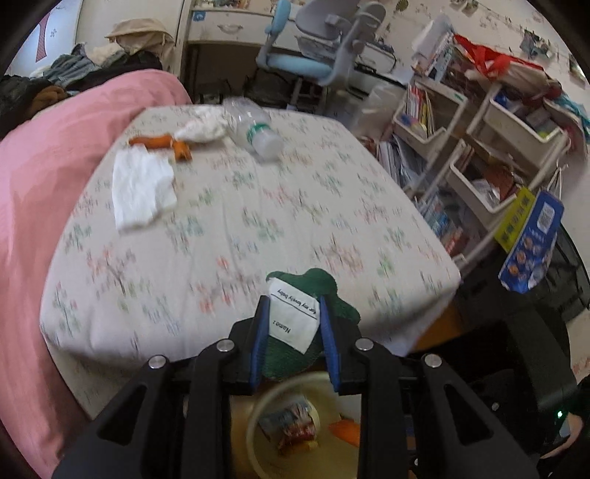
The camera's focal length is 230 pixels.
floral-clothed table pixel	(258, 206)
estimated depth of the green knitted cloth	12.6cm.
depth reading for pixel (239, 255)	20.3cm.
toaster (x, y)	Not visible.
